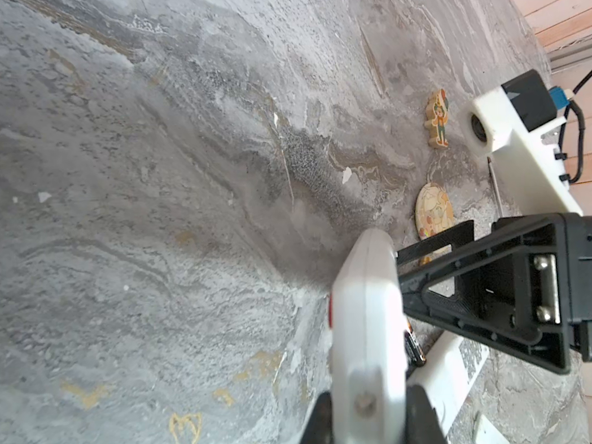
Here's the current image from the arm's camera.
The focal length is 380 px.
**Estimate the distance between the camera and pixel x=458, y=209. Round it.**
35 cm.

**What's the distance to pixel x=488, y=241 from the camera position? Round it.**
16 cm.

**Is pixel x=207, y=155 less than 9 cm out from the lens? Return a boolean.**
False

